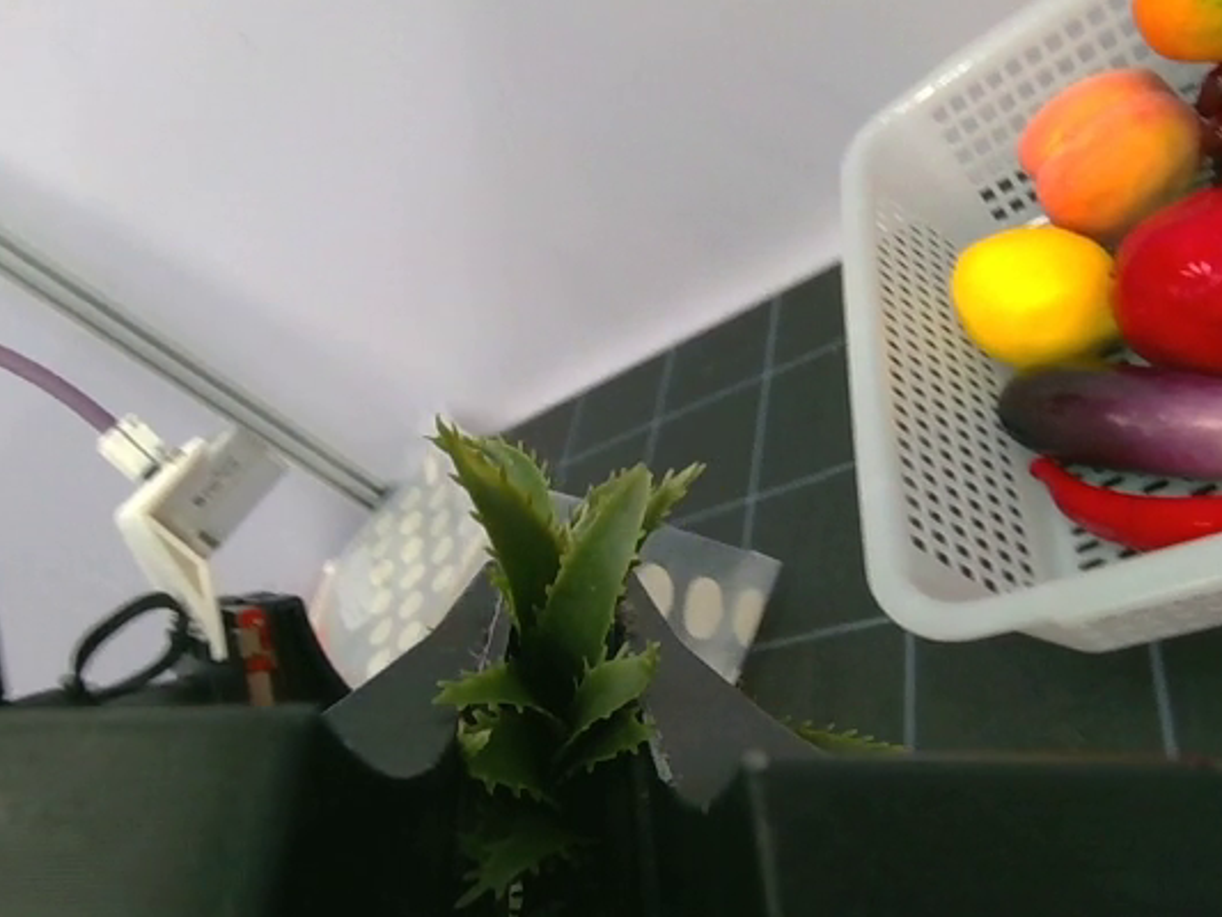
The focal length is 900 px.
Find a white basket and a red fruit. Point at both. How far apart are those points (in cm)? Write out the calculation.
White basket: at (973, 555), depth ≈ 37.4 cm
Red fruit: at (1211, 269), depth ≈ 34.3 cm
Offset across the image ≈ 13.8 cm
Depth offset = 37.4 − 34.3 = 3.1 cm
Distance = √(offset across the image² + depth offset²) = √(13.8² + 3.1²) = 14.1 cm
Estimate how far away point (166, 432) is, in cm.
92.0
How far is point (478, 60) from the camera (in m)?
0.602
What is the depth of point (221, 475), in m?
0.288
